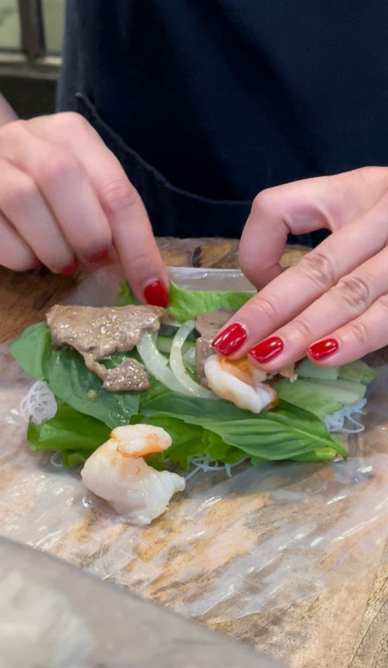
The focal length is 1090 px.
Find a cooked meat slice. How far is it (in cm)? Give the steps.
Location: (106, 338)
Endpoints: (46, 315), (145, 370)
Span in pixels = √((145 − 46)² + (370 − 315)²) = 113 px
Real span ≈ 4.8 cm
Distance from the camera = focal length × real span / span in pixels = 1090 × 4.8 / 113 = 46.3 cm
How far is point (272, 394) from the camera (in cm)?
45.0
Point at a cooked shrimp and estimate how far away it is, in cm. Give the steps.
Location: (132, 473)
Endpoints: (116, 428), (149, 522)
Span in pixels = √((149 − 116)² + (522 − 428)²) = 100 px
Real span ≈ 3.9 cm
Distance from the camera = focal length × real span / span in pixels = 1090 × 3.9 / 100 = 42.5 cm
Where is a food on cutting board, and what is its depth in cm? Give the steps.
Location: (172, 399)
Endpoints: (31, 388), (355, 415)
Span in pixels = √((355 − 31)² + (415 − 388)²) = 325 px
Real span ≈ 13.6 cm
Distance from the camera = focal length × real span / span in pixels = 1090 × 13.6 / 325 = 45.6 cm
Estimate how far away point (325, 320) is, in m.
0.446
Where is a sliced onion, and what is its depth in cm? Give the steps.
Location: (180, 365)
Endpoints: (176, 332), (195, 396)
Span in pixels = √((195 − 176)² + (396 − 332)²) = 67 px
Real span ≈ 2.8 cm
Distance from the camera = focal length × real span / span in pixels = 1090 × 2.8 / 67 = 45.6 cm
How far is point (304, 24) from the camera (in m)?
0.530
